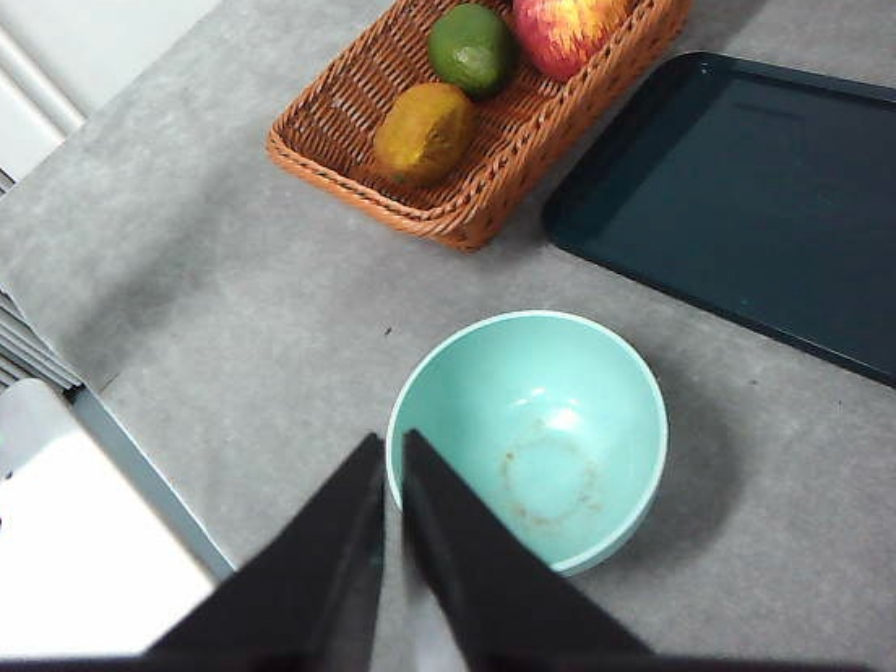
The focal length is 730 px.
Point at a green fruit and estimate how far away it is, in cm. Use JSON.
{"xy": [473, 51], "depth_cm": 47.7}
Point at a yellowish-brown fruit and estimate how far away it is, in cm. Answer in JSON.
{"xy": [424, 132], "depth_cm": 45.3}
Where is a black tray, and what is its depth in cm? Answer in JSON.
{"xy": [742, 192], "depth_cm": 39.6}
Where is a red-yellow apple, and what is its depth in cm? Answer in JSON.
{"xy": [570, 12], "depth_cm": 43.7}
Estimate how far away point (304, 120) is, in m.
0.508
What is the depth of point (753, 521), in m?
0.305
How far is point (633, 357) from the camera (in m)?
0.315
